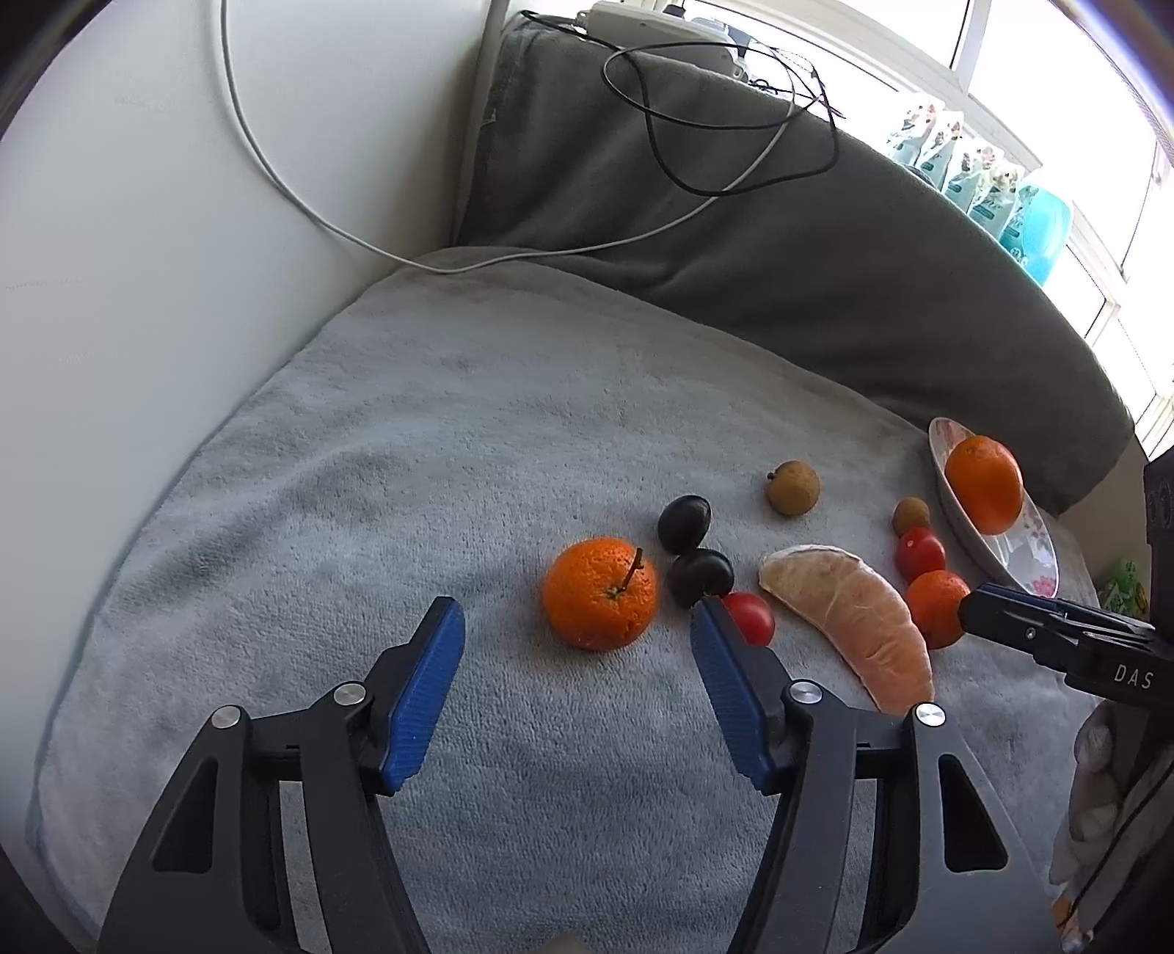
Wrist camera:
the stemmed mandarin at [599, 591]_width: 36 millimetres
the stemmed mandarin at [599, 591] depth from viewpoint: 130 millimetres
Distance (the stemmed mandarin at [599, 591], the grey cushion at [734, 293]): 292 millimetres
